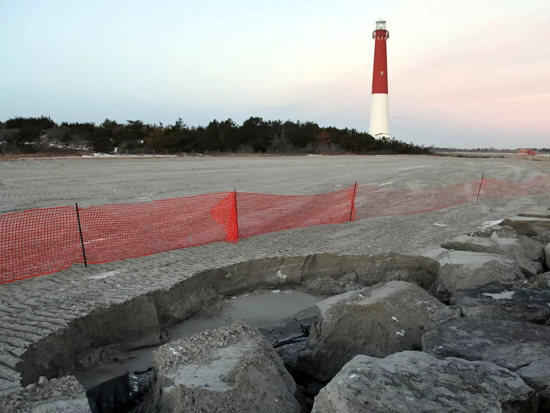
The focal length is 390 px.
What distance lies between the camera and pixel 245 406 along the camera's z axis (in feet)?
8.32

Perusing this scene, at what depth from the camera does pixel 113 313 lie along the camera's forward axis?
4.14 meters

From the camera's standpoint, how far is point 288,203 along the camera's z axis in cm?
1038

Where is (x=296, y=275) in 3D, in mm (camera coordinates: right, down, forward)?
(327, 1040, 5925)

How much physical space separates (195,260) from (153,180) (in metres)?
9.47

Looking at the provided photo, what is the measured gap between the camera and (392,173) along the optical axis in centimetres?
1882

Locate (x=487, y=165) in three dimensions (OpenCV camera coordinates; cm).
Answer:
(1339, -256, 2484)

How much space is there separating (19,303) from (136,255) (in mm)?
1800

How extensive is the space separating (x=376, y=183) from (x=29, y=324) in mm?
13261

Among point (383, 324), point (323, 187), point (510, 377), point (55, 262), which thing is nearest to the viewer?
point (510, 377)

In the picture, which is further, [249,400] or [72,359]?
[72,359]

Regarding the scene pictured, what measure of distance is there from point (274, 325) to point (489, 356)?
2640 mm

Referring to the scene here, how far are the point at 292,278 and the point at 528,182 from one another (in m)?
15.6

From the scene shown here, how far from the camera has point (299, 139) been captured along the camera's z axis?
35.7 metres

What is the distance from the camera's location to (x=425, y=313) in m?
3.87

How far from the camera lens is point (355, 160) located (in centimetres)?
2699

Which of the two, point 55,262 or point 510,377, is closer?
point 510,377

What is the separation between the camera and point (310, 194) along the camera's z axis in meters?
12.7

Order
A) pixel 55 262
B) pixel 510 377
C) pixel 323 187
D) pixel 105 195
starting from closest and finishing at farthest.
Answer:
pixel 510 377
pixel 55 262
pixel 105 195
pixel 323 187

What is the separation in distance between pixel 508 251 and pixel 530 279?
1.15m

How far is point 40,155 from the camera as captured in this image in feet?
66.0

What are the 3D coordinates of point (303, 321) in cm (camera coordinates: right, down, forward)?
(37, 148, 507)

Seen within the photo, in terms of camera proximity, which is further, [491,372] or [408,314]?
[408,314]
